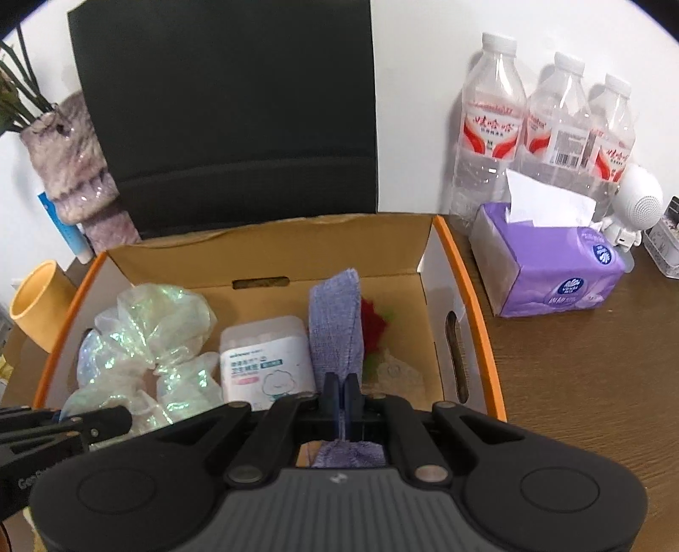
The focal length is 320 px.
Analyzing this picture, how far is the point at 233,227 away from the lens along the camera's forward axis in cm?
27.1

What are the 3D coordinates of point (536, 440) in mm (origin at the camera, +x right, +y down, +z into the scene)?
(48, 32, 61)

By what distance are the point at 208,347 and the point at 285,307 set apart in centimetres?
7.9

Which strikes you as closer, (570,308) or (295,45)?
(295,45)

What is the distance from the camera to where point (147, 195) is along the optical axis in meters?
0.246

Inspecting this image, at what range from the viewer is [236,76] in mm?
163

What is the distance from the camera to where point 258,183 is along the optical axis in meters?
0.233

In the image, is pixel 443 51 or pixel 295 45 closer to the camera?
pixel 295 45

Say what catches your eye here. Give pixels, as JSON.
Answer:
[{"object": "purple burlap pouch", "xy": [338, 323]}]

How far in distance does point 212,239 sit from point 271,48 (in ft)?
0.544

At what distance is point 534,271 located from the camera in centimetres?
21.3

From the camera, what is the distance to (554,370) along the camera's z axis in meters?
0.222

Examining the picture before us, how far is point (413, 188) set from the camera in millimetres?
354

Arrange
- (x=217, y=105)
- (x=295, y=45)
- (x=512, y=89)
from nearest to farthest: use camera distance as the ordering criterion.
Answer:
(x=295, y=45), (x=217, y=105), (x=512, y=89)

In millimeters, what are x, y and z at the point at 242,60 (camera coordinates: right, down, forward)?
(-64, -162, 154)

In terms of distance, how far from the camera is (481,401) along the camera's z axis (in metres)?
0.160

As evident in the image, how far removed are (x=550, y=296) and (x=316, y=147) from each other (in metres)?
0.229

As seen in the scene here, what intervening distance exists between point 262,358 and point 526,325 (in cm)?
22.8
